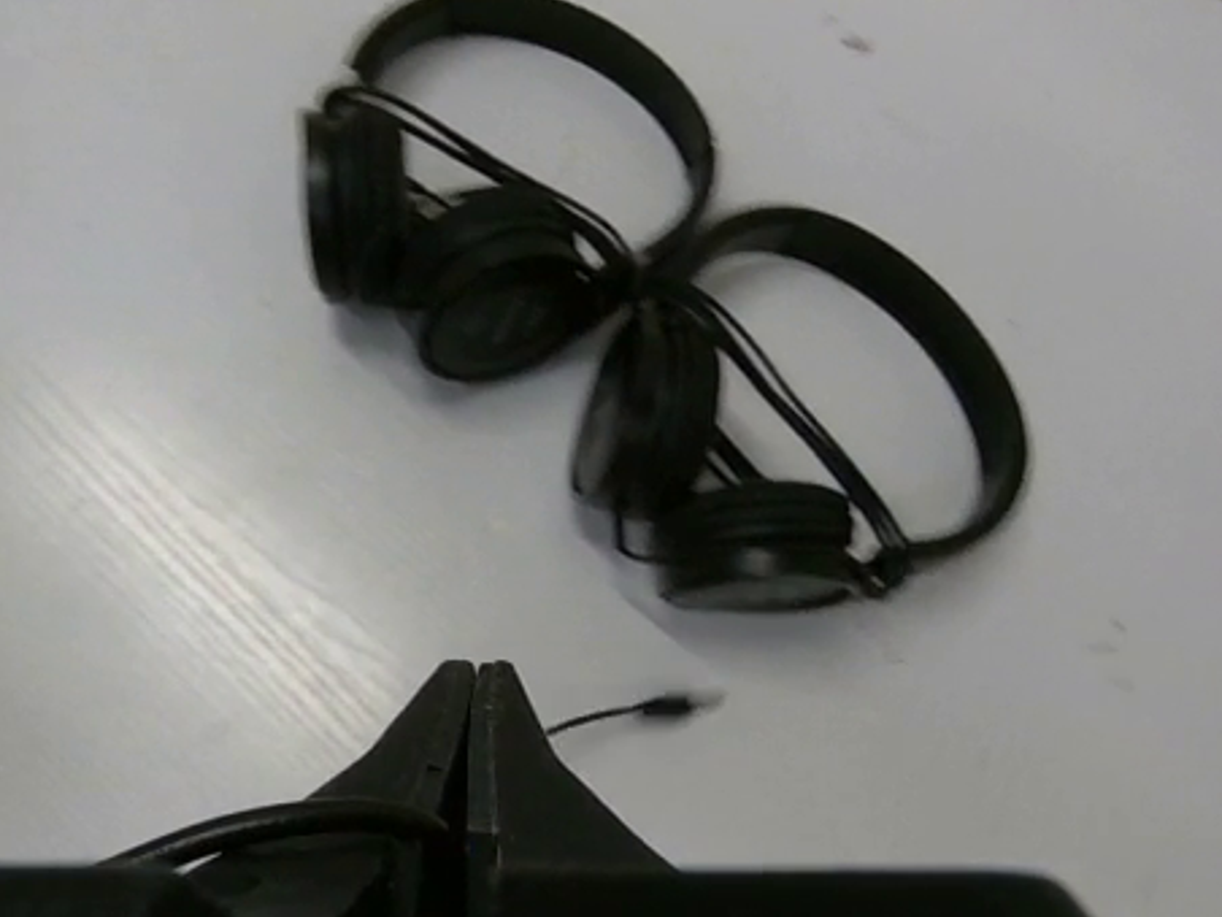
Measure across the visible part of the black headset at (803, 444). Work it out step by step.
Physical size ~ 13.2 cm
Endpoints: (668, 266), (904, 576)
Apparent size = sqrt((904 - 668)**2 + (576 - 266)**2) = 390 px
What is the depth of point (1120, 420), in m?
0.417
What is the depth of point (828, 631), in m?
0.384
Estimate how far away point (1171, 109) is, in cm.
46.0
